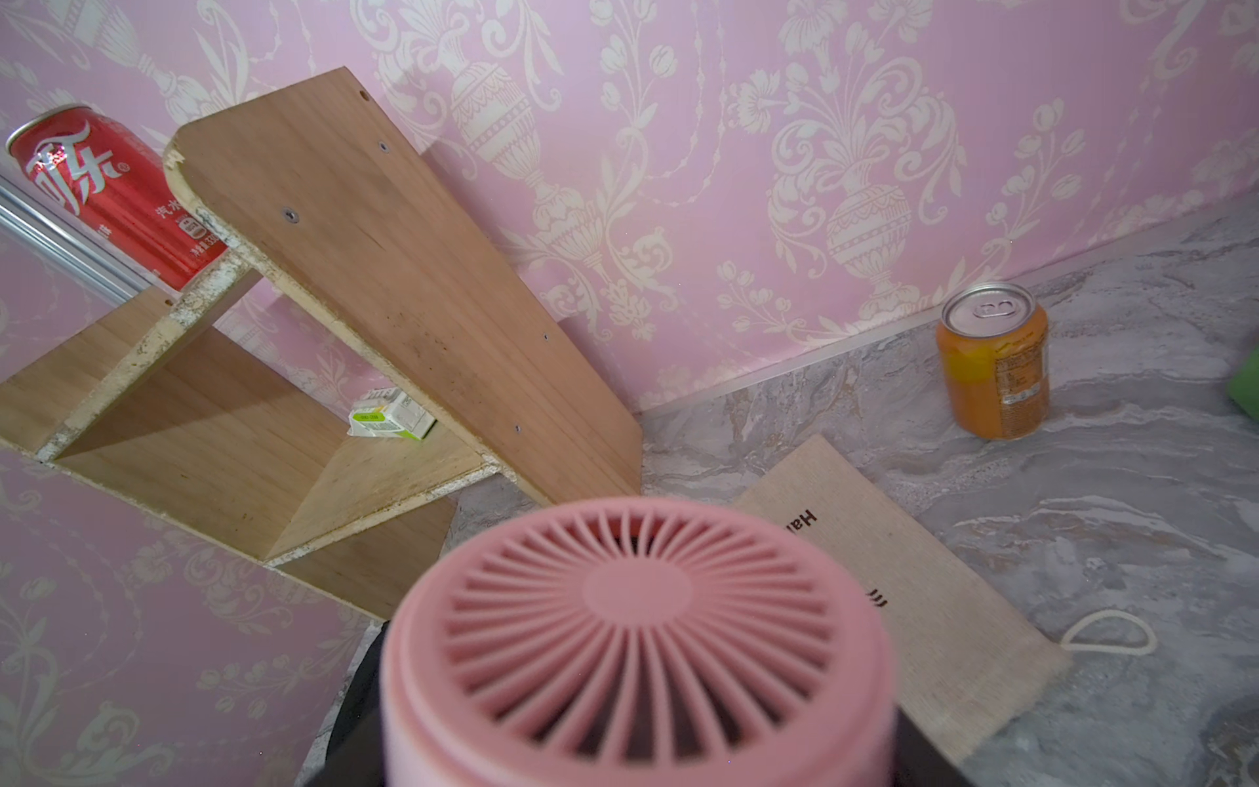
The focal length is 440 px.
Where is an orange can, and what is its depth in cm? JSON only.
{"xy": [995, 362], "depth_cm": 31.3}
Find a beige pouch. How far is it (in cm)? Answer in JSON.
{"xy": [919, 613], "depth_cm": 32.8}
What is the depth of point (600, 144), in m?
0.435
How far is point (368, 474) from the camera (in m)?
0.511
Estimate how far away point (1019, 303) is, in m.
0.313
